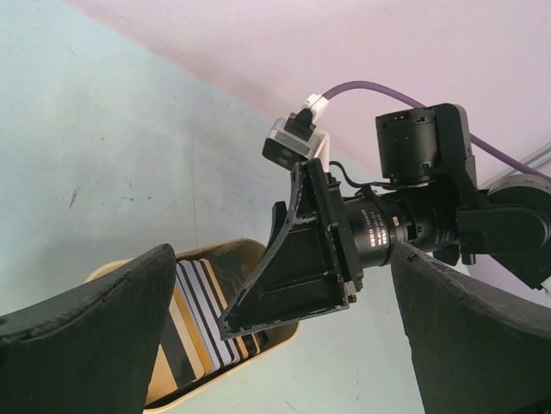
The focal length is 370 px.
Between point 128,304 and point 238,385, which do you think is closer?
point 128,304

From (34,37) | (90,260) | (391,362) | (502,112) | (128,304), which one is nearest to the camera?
(128,304)

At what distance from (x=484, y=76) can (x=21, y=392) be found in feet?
2.324

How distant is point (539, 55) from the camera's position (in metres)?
0.583

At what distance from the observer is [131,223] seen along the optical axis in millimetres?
331

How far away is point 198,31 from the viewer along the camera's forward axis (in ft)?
1.574

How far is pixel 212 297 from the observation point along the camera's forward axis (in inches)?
11.81

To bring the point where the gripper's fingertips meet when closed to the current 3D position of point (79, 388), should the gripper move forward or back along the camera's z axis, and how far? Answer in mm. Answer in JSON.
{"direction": "back", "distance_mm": 67}

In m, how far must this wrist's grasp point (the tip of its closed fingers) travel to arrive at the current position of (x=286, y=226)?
0.090

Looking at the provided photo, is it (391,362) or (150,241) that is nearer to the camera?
(150,241)

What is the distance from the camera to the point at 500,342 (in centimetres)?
7.3

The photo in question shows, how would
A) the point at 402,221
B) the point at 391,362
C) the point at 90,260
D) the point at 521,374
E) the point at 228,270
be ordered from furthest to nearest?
1. the point at 391,362
2. the point at 228,270
3. the point at 90,260
4. the point at 402,221
5. the point at 521,374

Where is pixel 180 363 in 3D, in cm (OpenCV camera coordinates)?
(-6.3, 10.3, 24.5)

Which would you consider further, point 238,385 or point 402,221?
point 238,385

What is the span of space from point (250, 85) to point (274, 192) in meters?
0.178

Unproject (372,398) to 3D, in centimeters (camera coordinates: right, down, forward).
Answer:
(10.7, 21.0, 40.0)

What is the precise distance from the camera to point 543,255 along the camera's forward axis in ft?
0.774

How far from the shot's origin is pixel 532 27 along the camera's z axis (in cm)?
53.8

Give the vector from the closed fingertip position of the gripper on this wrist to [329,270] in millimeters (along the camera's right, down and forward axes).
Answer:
(31, 21, 81)

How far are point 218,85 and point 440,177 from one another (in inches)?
14.81

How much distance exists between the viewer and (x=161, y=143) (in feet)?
1.342

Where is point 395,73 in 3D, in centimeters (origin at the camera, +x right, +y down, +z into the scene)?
(18.9, -20.8, 57.3)

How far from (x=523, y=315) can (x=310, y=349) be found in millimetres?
331

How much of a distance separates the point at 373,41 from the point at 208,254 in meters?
0.396

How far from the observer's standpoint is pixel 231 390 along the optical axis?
0.303 meters

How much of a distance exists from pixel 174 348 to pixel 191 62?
1.304ft

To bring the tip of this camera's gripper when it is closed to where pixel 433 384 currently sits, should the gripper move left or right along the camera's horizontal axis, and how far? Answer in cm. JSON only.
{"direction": "right", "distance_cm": 4.3}
